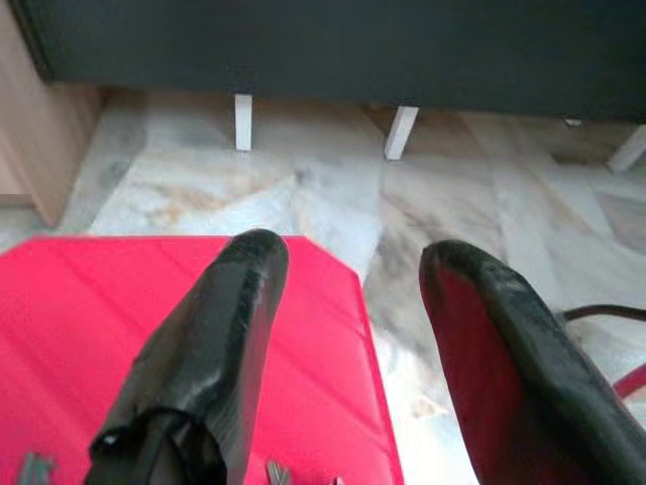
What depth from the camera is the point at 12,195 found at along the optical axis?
732 millimetres

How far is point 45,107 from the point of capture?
0.762 meters

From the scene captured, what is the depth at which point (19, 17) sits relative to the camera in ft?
2.149

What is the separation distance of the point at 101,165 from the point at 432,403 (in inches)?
34.17

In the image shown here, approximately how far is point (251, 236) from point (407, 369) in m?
0.711

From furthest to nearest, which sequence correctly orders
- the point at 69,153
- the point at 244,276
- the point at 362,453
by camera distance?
1. the point at 69,153
2. the point at 362,453
3. the point at 244,276

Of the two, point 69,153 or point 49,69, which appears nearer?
point 49,69

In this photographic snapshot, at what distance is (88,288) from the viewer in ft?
0.835

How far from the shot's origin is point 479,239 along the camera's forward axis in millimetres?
964

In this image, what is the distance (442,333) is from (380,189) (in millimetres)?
961

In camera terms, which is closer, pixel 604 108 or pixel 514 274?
pixel 514 274

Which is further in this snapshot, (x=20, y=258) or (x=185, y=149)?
(x=185, y=149)

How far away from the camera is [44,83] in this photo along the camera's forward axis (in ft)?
2.483

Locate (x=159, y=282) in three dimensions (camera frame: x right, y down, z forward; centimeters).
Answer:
(-10.6, 2.9, 26.4)

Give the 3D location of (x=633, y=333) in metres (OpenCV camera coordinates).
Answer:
(0.664, 0.203, 0.852)

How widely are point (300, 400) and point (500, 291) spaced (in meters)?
0.183

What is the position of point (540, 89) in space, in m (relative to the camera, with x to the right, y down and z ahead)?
(0.485, -0.330, 0.886)

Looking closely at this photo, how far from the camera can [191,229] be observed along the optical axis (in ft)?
2.807

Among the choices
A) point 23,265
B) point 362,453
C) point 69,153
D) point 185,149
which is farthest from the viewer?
point 185,149

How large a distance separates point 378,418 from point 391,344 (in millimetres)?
551

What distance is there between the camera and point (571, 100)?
3.017 feet

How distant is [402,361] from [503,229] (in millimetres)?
469

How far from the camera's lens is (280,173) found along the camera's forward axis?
3.311ft
